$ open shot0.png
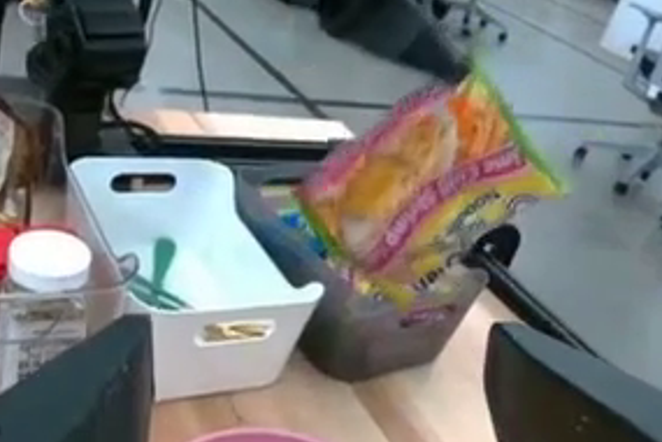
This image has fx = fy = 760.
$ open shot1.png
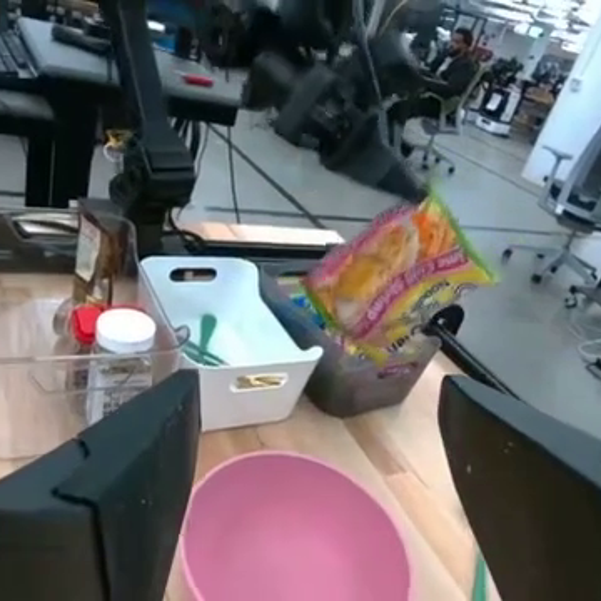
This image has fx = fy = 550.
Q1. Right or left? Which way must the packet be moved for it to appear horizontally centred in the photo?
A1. Left.

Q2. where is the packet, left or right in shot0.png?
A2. Right.

